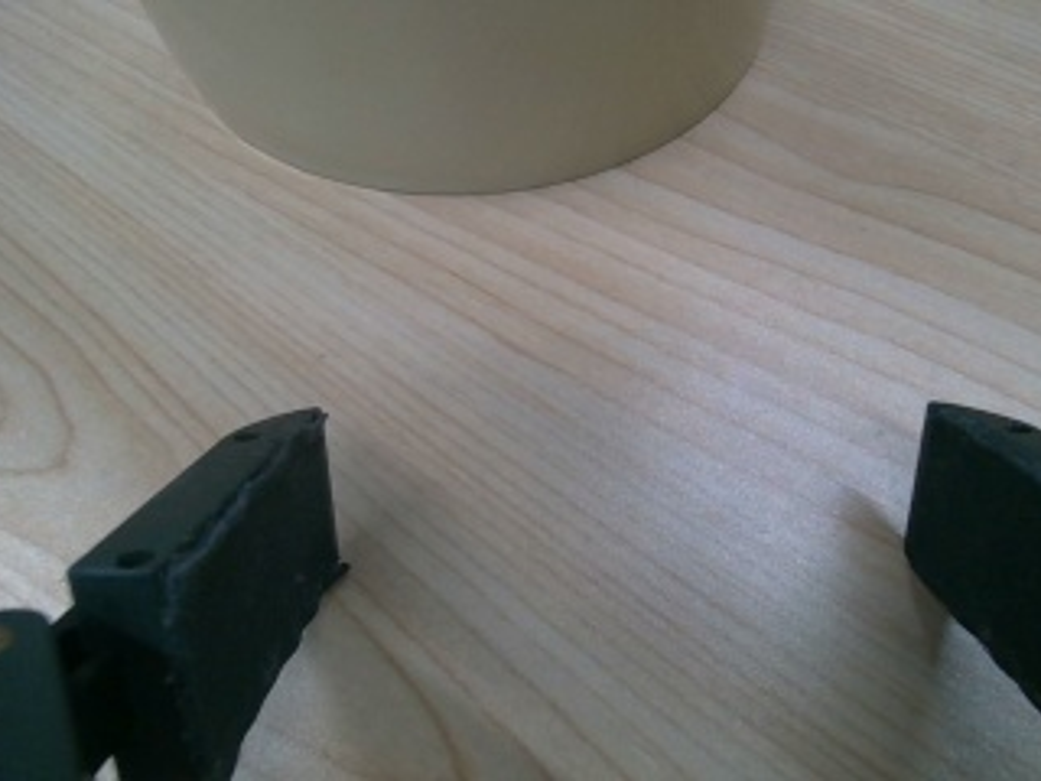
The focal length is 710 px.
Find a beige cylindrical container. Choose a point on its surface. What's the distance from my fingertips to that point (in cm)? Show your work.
Where the fingertips would meet: pixel (617, 431), depth ≈ 11.2 cm
Beige cylindrical container: pixel (421, 95), depth ≈ 11.4 cm
Forward = object depth - fingertip depth = 11.4 - 11.2 = 0.2 cm
Right of the fingertips ≈ -3.1 cm
Down from the fingertips ≈ -5.4 cm
Total distance = √(forward² + right² + down²) = √(0.2² + (-3.1)² + (-5.4)²) = 6.2 cm
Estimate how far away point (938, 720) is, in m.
0.091
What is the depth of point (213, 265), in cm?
12.6
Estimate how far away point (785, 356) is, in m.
0.117
